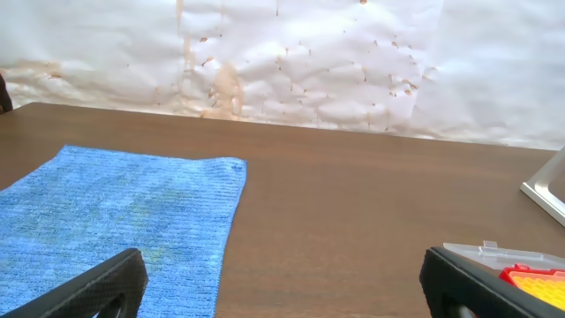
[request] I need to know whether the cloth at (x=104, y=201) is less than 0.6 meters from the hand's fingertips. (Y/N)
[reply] Y.
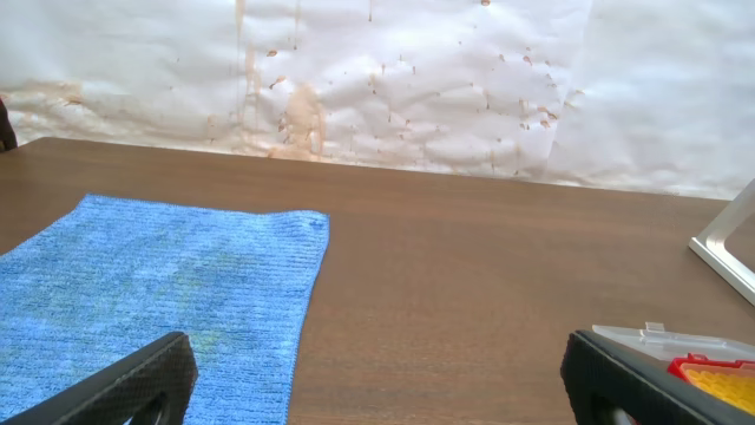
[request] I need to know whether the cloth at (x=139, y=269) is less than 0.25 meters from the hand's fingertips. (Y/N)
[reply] N.
